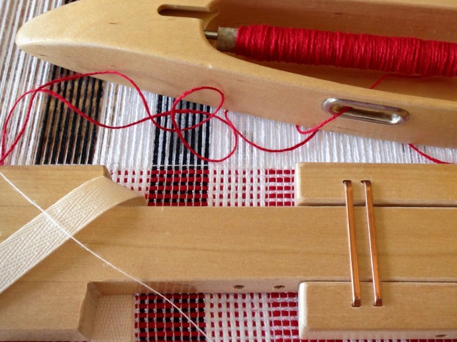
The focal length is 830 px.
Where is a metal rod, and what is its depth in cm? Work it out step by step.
Position in the image: (353, 243)
Edge pixels: (348, 180), (357, 305)
Size in the image = √((357 − 348)² + (305 − 180)²) = 125 px
Physical size ≈ 3.3 cm
Distance from the camera = focal length × physical size / size in the image = 830 × 3.3 / 125 = 21.9 cm
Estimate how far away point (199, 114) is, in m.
0.254
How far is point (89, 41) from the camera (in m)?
0.236
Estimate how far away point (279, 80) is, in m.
0.230
